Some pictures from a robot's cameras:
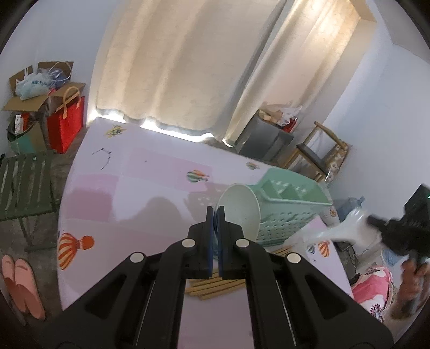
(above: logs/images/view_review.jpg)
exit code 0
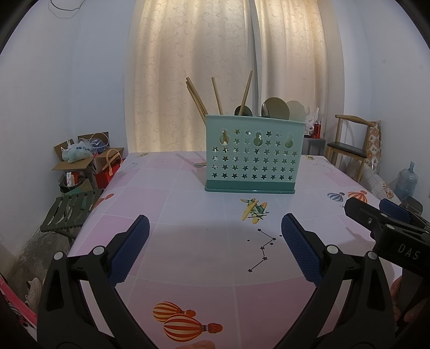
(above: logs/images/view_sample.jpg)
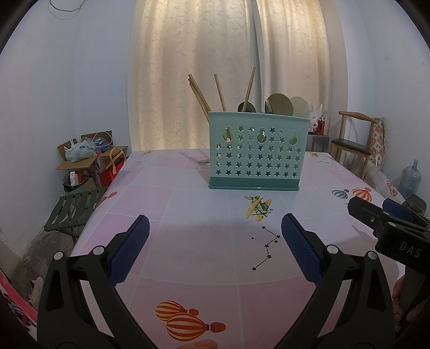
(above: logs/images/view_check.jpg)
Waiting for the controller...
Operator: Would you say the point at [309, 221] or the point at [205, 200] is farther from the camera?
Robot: The point at [205, 200]
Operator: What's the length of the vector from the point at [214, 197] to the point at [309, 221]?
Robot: 6.6 inches
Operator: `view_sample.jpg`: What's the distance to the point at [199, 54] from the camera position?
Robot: 47.5 inches
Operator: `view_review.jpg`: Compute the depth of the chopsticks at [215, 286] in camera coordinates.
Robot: 8.2 inches
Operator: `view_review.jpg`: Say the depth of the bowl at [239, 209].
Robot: 5.5 inches
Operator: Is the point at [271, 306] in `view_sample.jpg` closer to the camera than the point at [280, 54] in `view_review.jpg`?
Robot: Yep
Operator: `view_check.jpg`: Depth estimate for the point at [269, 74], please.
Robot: 52.0 inches
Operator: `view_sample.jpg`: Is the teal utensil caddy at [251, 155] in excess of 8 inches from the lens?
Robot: Yep
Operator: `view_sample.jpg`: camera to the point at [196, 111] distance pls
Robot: 54.5 inches
